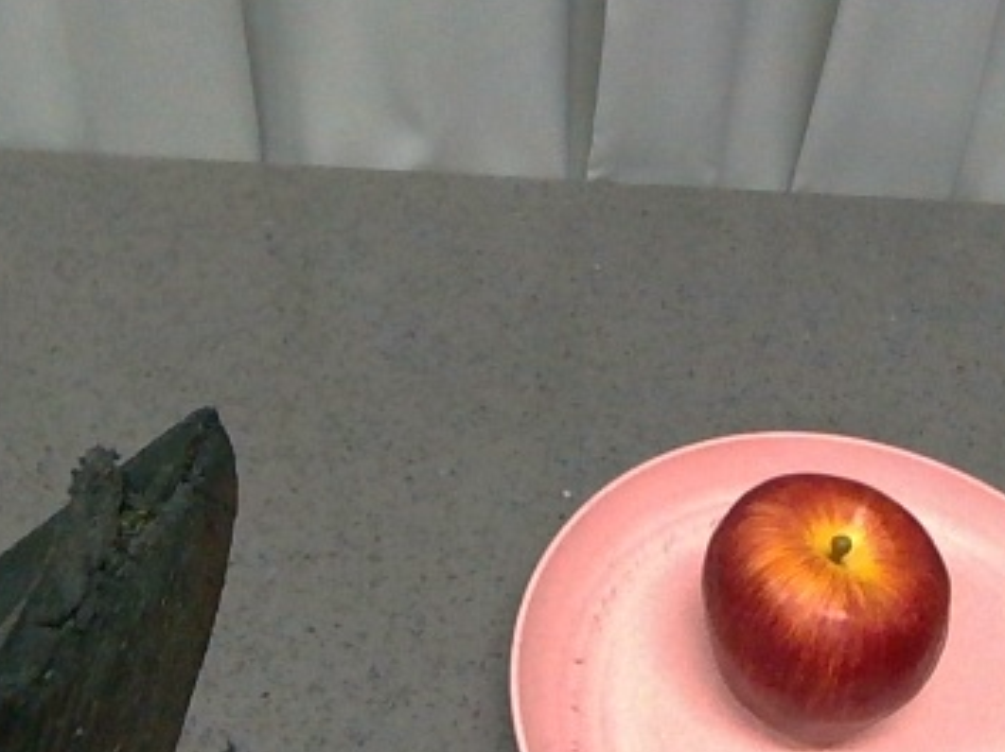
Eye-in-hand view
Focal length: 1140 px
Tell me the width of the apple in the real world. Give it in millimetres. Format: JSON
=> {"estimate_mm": 81}
